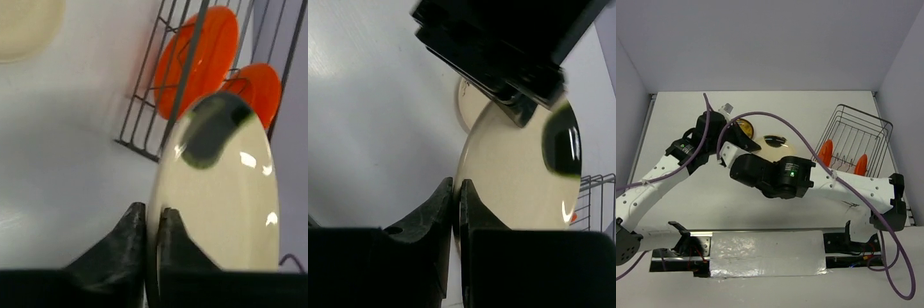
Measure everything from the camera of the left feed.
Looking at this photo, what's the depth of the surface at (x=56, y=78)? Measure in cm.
37.9 cm.
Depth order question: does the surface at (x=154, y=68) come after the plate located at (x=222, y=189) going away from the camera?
Yes.
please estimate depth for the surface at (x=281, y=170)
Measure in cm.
75.2 cm.
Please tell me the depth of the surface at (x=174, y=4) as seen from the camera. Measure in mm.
484 mm.
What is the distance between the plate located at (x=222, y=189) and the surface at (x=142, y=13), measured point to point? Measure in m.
0.333 m.
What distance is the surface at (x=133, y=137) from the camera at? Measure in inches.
18.4 in.
